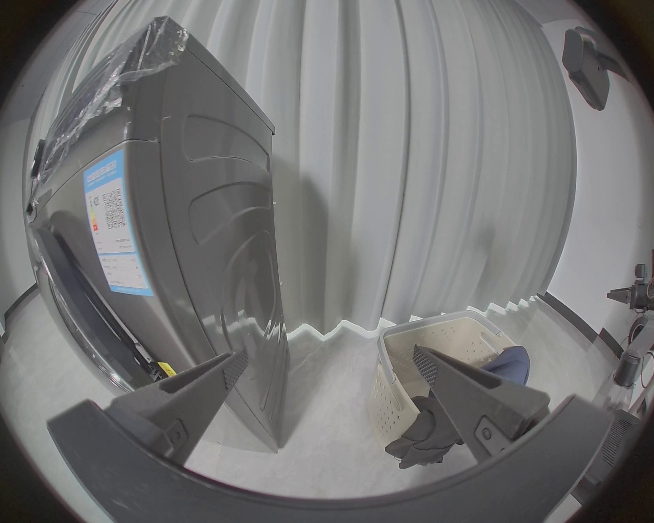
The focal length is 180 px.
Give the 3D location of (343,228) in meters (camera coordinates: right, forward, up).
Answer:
(0.064, 0.664, 0.121)

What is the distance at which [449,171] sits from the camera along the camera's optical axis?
2.020 ft

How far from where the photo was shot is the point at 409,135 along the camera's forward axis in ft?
1.742

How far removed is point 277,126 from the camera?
472 mm

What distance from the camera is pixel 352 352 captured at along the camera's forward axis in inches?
29.40

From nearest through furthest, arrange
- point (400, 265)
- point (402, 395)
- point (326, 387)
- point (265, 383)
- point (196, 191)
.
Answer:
point (196, 191)
point (402, 395)
point (265, 383)
point (326, 387)
point (400, 265)

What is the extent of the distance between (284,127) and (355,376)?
95.1 cm

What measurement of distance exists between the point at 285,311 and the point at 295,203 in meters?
0.446

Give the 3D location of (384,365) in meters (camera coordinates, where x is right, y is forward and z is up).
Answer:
(0.125, 0.341, -0.227)

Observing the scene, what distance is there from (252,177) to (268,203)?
0.115m

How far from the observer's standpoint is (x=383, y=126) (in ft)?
1.674

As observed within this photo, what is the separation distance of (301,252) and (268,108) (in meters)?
0.530

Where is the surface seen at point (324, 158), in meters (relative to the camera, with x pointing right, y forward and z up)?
(-0.008, 0.529, 0.335)

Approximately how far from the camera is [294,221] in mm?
647

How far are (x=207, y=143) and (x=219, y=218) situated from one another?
0.088 m

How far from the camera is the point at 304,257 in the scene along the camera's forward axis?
0.712 meters

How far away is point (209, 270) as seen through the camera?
0.173m

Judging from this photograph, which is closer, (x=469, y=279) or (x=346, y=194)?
(x=346, y=194)

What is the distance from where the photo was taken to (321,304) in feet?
2.457

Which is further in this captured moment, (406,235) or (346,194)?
(406,235)

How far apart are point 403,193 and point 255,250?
1.999 ft

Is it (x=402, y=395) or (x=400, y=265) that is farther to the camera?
(x=400, y=265)

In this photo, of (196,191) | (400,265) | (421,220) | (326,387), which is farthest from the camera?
(400,265)
